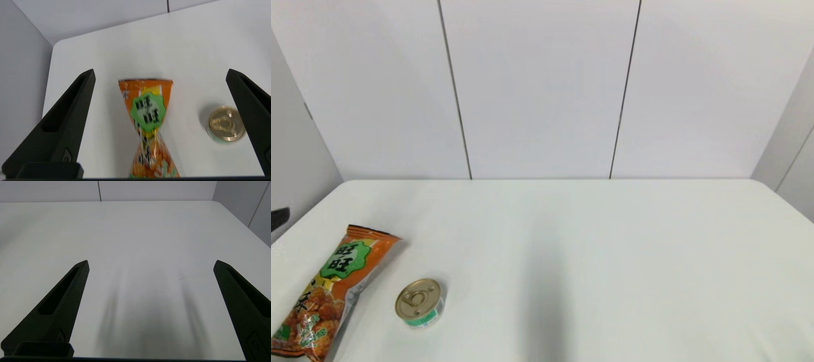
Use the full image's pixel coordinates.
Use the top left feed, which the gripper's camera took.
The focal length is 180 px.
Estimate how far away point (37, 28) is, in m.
0.51
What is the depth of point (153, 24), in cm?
53.2
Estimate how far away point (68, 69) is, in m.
0.49
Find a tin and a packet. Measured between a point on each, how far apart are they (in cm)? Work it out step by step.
Tin: pixel (226, 123), depth ≈ 31.7 cm
Packet: pixel (148, 122), depth ≈ 29.8 cm
Gap in the image plane ≈ 13.8 cm
Depth gap = 31.7 - 29.8 = 1.9 cm
Total distance = sqrt(gap in the image plane^2 + depth gap^2) = sqrt(13.8^2 + 1.9^2) = 13.9 cm
